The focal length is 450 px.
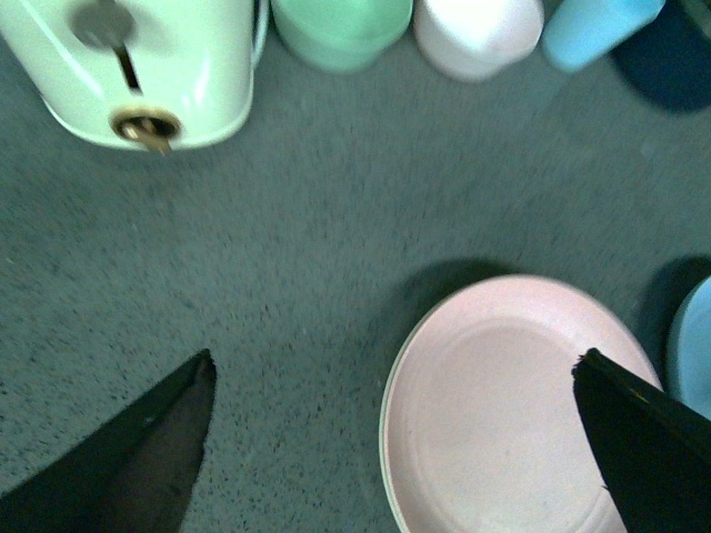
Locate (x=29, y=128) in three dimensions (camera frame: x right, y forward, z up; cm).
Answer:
(-22.4, 30.1, 9.9)

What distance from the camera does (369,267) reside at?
336mm

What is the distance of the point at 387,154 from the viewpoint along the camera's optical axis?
0.370 metres

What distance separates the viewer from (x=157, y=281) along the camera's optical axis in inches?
11.59

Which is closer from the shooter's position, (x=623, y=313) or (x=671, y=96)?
(x=623, y=313)

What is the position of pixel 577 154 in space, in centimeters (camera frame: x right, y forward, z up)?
(21.6, 42.8, 11.5)

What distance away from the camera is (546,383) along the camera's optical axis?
341 millimetres

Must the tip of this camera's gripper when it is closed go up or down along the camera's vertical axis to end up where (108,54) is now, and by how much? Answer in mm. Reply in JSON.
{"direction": "up", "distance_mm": 128}

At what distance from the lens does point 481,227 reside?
37.4cm

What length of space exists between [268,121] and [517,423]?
299 millimetres

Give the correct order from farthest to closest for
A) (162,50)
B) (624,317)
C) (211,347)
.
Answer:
(624,317)
(211,347)
(162,50)

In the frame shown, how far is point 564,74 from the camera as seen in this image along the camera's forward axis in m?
0.455

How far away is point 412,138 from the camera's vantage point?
15.04 inches

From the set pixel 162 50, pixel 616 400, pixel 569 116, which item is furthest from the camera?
pixel 569 116

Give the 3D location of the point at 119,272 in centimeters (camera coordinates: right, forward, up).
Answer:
(-15.5, 29.0, 0.0)

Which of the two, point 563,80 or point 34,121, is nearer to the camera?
point 34,121

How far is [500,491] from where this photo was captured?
310 millimetres

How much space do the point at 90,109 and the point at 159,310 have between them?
0.419 ft

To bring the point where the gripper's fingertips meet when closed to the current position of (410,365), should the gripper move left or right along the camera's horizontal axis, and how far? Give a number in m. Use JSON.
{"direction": "right", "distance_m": 0.029}

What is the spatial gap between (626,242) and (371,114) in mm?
264

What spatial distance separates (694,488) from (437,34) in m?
0.392

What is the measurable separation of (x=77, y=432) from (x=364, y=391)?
0.178m

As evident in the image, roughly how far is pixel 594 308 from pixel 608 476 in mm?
284

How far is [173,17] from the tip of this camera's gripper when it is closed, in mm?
195

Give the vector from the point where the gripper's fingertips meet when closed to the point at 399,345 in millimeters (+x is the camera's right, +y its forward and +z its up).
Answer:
(23, 223, -32)

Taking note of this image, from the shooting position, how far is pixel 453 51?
38.4cm

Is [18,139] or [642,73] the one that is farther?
[642,73]
